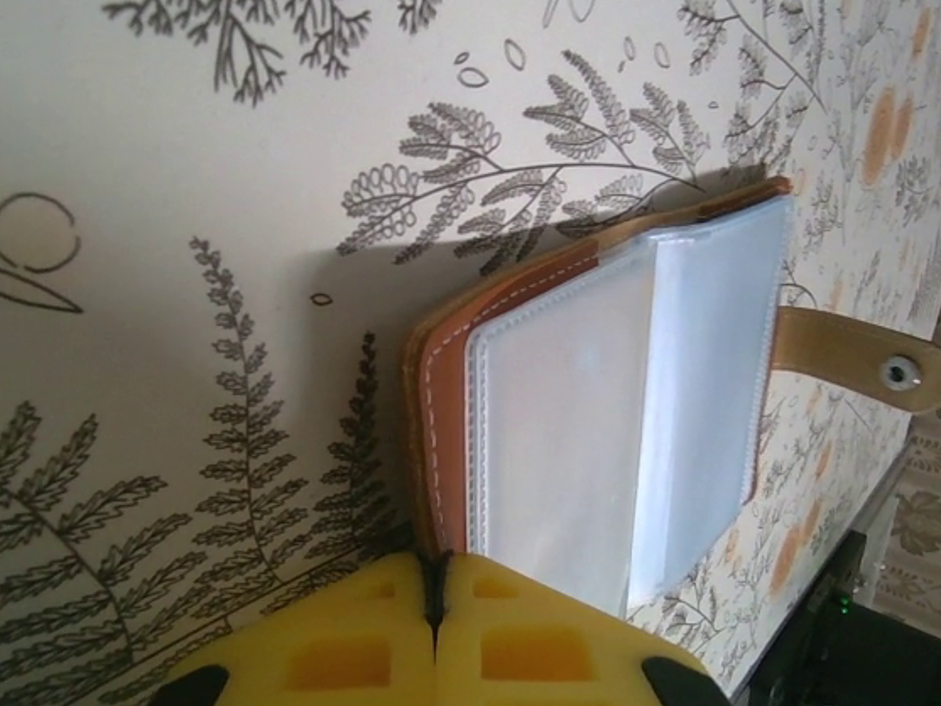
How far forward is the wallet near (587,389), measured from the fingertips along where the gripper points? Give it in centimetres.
3.4 cm.
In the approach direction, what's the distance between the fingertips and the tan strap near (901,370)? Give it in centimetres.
7.7 cm.
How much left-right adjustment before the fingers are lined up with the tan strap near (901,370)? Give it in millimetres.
Right: 120 mm.
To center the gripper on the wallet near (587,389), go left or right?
Right.
